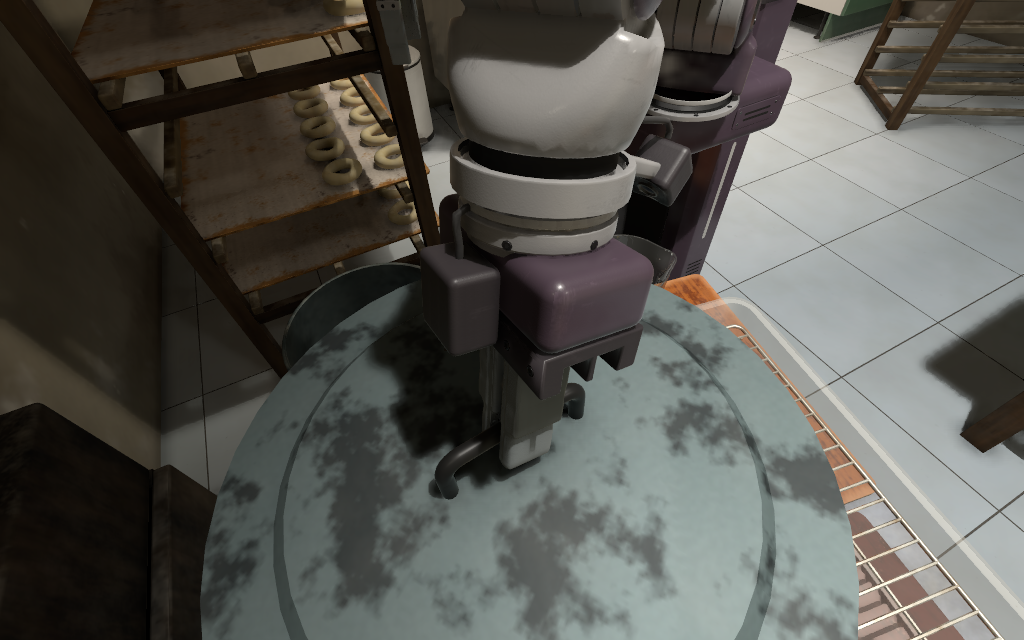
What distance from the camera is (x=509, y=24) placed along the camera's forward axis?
141 mm

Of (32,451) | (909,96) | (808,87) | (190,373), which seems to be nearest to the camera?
(32,451)

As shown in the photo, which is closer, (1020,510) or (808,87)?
(1020,510)

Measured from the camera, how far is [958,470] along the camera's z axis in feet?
3.557

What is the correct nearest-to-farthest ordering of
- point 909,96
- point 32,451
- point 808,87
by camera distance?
point 32,451 → point 909,96 → point 808,87

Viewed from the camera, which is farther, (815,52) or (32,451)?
(815,52)

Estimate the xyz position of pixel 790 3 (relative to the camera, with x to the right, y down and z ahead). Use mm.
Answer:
(387, -440, 644)

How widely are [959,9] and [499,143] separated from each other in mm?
2520

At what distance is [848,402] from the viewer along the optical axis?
1.211 meters

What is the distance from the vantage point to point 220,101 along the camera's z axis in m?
0.818

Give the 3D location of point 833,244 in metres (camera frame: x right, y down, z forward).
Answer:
(1.112, -0.261, 1.602)

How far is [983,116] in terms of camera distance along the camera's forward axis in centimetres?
209.4

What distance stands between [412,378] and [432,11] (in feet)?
7.209

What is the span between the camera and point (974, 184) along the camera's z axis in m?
1.778

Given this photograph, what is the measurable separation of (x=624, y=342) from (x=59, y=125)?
1949 mm

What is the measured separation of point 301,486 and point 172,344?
59.53 inches

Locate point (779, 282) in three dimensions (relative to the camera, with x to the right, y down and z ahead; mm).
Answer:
(866, -121, 1499)

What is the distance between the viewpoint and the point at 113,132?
77.3cm

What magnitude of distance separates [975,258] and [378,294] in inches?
74.89

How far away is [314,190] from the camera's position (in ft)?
3.704

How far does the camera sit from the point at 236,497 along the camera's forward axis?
0.949ft

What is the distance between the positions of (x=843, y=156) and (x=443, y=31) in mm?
1772

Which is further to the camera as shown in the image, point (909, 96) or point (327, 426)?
point (909, 96)
